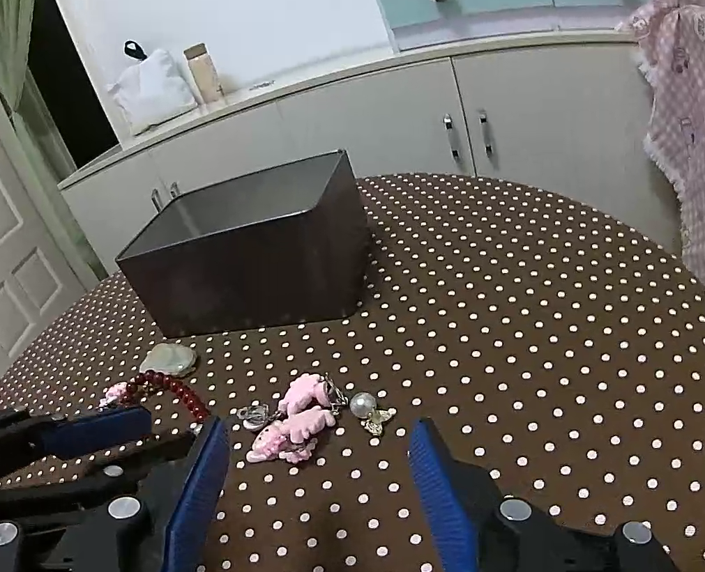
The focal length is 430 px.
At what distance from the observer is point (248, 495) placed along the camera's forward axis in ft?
0.529

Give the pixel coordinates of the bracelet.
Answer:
(162, 382)

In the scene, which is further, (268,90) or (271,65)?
(271,65)

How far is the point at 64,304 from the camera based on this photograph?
6.191 ft

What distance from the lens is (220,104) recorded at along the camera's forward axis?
1.026m

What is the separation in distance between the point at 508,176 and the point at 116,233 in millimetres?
1073

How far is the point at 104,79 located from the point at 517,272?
1689mm

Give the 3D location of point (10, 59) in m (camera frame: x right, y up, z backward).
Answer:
(-1.633, 1.182, -1.411)

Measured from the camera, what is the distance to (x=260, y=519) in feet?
0.492

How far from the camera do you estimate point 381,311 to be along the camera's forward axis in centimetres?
23.8

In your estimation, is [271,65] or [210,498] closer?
[210,498]

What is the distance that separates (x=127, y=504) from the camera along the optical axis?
0.066m

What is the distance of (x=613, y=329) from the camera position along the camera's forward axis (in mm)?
175

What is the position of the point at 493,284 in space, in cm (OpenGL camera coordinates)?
(7.7, 0.2, -22.8)

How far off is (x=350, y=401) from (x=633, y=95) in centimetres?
87.9

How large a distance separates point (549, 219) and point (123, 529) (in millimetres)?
283

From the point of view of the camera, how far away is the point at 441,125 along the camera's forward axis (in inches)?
32.56

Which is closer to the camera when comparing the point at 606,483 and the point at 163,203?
the point at 606,483
